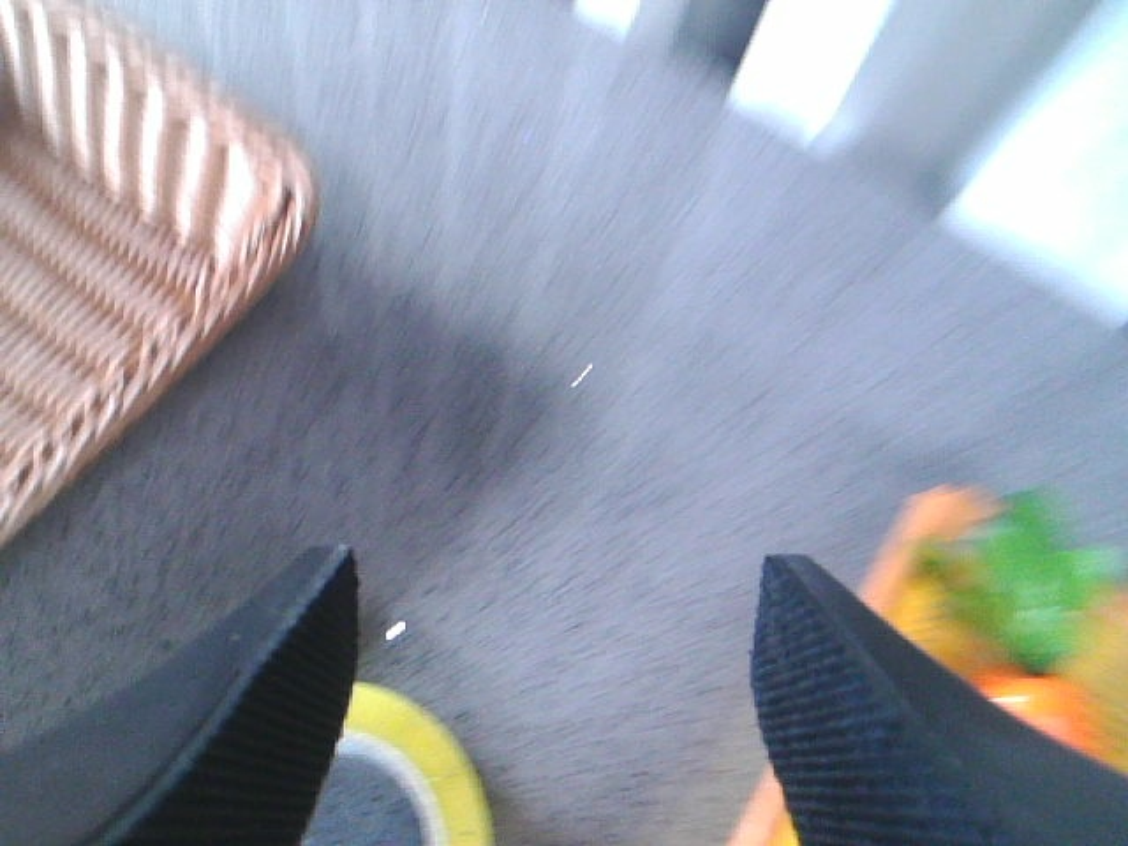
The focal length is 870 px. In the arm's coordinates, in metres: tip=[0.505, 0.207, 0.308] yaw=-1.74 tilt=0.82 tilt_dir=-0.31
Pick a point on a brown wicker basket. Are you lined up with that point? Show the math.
Brown wicker basket: at (154, 210)
Going straight down, the gripper lands at: (492, 757)
Gap right in the picture ≈ -0.151 m
Gap up in the picture ≈ 0.220 m
Picture right, in the arm's axes = (cos(yaw), sin(yaw)) = (cos(-1.74), sin(-1.74)) = (-0.168, -0.986)
Picture up, in the arm's axes = (-sin(yaw), cos(yaw)) = (0.986, -0.168)
Move = gap right · picture right + gap up · picture up = -0.151 · (-0.168, -0.986) + 0.220 · (0.986, -0.168) = (0.242, 0.112) m
New position = tip + move = (0.505, 0.207) + (0.242, 0.112) = (0.747, 0.319) m
Length of the move = √(0.242² + 0.112²) = 0.267 m
Lined up (within 0.02 m)? 0.267 ≥ 0.02, so no
